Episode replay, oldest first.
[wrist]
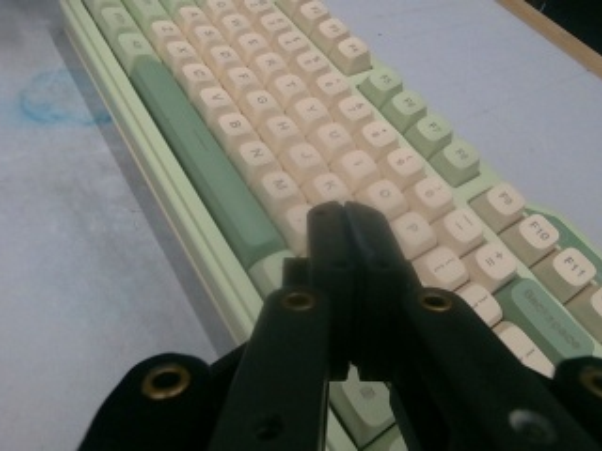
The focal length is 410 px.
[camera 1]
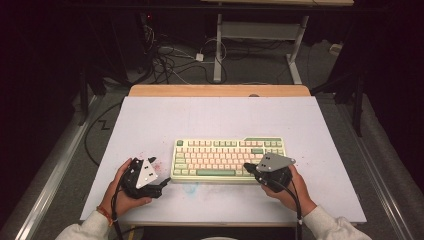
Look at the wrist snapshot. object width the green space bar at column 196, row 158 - 0.017 meters
